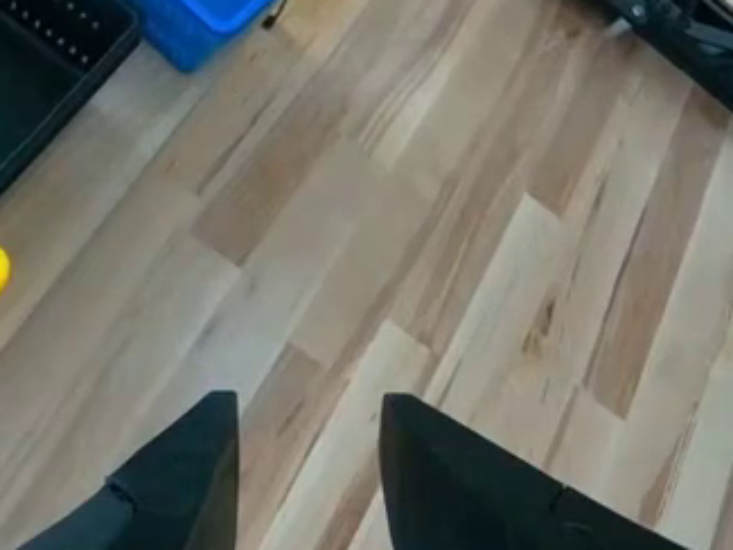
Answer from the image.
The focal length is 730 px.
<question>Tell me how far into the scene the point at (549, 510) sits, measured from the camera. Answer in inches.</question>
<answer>Around 2.8 inches.</answer>
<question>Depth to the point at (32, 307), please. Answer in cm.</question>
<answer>Around 32.5 centimetres.</answer>
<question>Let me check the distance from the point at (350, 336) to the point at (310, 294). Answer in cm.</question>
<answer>Around 3.5 centimetres.</answer>
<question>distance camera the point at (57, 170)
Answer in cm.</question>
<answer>Around 34.3 centimetres.</answer>
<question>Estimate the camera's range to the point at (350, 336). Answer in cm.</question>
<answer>Around 44.0 centimetres.</answer>
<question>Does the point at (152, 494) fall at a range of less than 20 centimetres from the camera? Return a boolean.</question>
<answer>True</answer>
